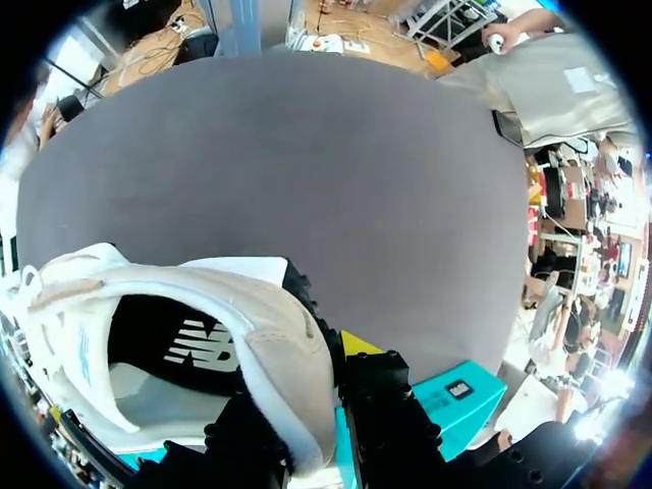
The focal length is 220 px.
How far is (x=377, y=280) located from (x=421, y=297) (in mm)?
98

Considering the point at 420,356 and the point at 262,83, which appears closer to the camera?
the point at 262,83

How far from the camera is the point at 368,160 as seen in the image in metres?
0.290

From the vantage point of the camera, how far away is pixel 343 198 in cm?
28.9

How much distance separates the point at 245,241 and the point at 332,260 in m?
0.121

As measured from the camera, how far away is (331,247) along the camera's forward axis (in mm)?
295

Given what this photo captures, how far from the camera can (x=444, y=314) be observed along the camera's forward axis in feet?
1.177

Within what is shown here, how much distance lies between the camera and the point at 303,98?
25.8 cm

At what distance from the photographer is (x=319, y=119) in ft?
0.878

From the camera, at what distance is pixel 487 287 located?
0.383 metres

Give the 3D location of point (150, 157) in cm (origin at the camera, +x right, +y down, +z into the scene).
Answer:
(-25.8, -13.7, 22.0)

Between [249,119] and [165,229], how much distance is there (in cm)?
19.3

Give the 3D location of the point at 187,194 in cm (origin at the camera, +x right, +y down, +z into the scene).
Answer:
(-18.5, -7.5, 24.4)

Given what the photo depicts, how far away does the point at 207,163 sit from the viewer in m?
0.244

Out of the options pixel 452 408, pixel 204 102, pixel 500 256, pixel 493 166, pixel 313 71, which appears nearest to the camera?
pixel 204 102

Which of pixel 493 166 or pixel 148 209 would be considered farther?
pixel 493 166

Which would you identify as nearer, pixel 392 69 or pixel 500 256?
pixel 392 69

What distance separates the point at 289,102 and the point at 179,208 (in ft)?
0.704

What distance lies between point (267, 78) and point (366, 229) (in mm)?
277

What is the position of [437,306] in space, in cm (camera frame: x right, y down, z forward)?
(21.0, 10.5, 35.1)

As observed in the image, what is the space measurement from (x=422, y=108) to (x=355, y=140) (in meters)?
0.162

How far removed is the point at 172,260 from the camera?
25.0 centimetres

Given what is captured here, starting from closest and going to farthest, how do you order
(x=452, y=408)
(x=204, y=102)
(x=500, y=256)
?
1. (x=204, y=102)
2. (x=452, y=408)
3. (x=500, y=256)
